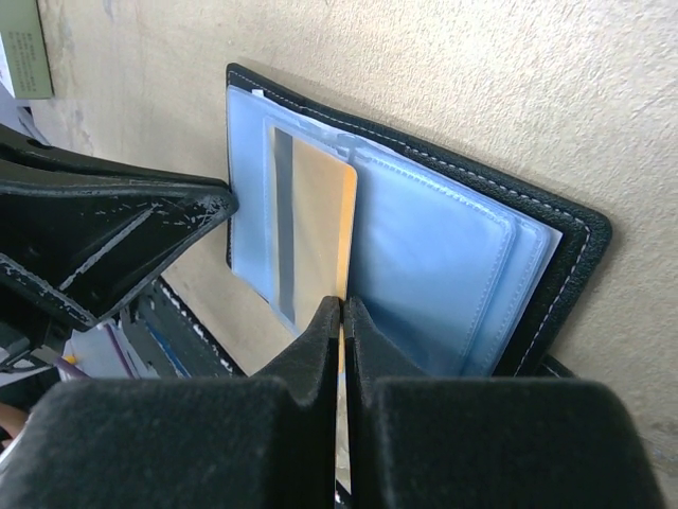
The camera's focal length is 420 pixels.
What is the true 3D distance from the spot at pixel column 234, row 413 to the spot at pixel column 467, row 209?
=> 8.8 centimetres
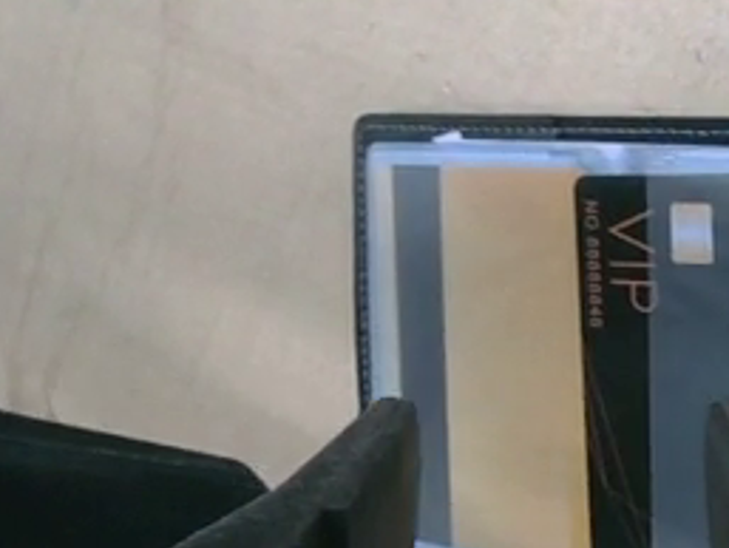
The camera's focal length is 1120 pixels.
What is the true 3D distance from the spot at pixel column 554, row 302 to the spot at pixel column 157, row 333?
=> 15.1 centimetres
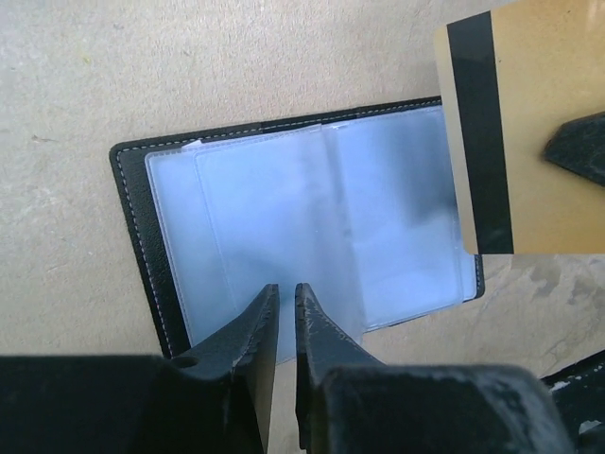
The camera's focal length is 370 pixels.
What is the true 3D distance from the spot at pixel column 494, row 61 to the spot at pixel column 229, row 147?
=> 9.6 centimetres
